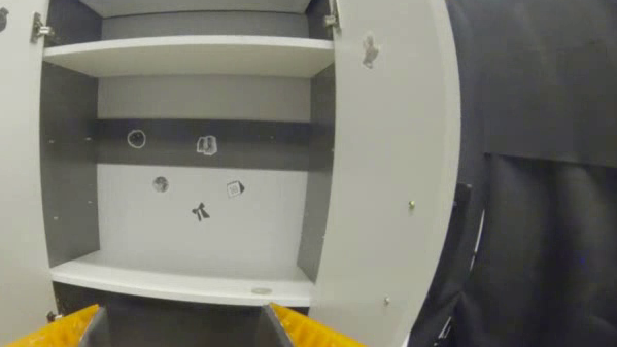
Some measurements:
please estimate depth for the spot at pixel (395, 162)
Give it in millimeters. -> 311 millimeters
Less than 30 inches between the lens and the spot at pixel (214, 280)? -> yes
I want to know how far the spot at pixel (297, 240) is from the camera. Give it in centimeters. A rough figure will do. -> 84 centimeters
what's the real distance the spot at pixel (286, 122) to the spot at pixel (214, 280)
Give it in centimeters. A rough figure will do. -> 44 centimeters
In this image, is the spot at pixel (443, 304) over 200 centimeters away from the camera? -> no
